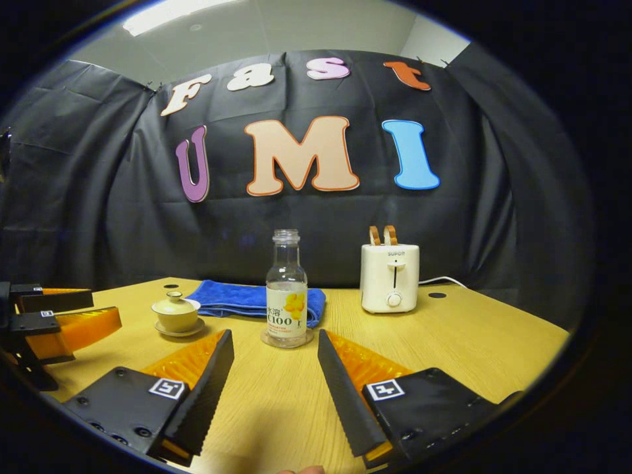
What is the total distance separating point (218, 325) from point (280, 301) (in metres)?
0.182

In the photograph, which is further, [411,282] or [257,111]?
[257,111]

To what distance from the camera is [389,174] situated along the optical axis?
64.0cm

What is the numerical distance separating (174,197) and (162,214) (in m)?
0.096

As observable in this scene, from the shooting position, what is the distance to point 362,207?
655 millimetres

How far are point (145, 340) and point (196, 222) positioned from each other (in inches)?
22.56

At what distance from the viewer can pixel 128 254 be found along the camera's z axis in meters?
0.589

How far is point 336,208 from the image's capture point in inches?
26.05

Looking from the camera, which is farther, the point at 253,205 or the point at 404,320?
the point at 253,205

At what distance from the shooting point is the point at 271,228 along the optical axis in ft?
2.254

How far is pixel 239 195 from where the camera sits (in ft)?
2.251

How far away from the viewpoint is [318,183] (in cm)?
66.0

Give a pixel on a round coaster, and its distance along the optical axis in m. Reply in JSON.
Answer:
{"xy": [283, 344], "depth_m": 0.280}

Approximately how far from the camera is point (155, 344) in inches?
8.51

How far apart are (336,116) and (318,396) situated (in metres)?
0.847

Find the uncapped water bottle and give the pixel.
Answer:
(286, 289)

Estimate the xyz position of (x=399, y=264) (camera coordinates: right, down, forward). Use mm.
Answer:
(175, 64, 410)

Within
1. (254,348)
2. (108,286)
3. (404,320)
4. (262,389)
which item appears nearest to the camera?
(262,389)

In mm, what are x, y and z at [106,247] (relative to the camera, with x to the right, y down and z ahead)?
(-863, 41, 540)

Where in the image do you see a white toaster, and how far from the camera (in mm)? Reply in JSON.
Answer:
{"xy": [390, 276], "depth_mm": 423}
